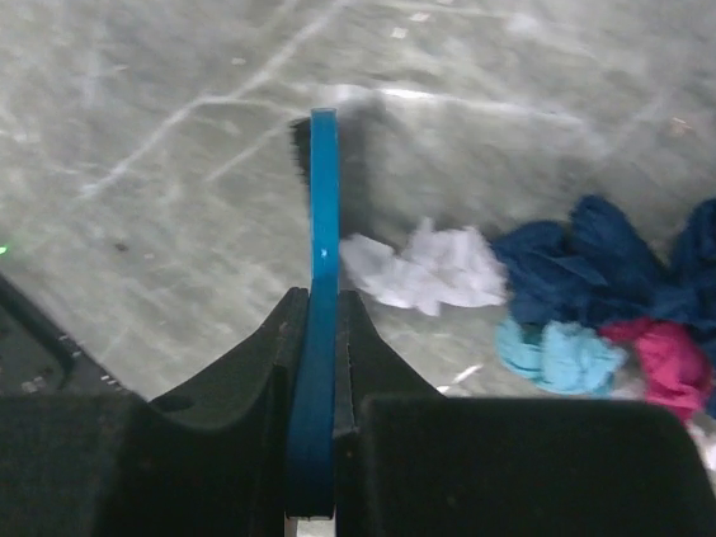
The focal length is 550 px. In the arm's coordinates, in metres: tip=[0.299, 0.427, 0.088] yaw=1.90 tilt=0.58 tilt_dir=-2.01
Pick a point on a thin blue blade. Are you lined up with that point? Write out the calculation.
Thin blue blade: at (310, 466)
Going straight down, the gripper lands at: (416, 195)
Gap right in the picture ≈ 0.026 m (measured parallel to the ground, though from here the point appears left of the landing spot)
Gap up in the picture ≈ 0.008 m (measured parallel to the ground, though from here the point appears below the landing spot)
Picture right, in the arm's axes = (cos(yaw), sin(yaw)) = (cos(1.90), sin(1.90)) = (-0.323, 0.946)
Picture up, in the arm's axes = (-sin(yaw), cos(yaw)) = (-0.946, -0.323)
Move = gap right · picture right + gap up · picture up = 0.026 · (-0.323, 0.946) + 0.008 · (-0.946, -0.323) = (-0.016, 0.022) m
Target = tip + move = (0.299, 0.427) + (-0.016, 0.022) = (0.283, 0.449) m
Distance to move = √((-0.016)² + 0.022²) = 0.027 m
Lined up (within 0.02 m)? 0.027 ≥ 0.02, so no
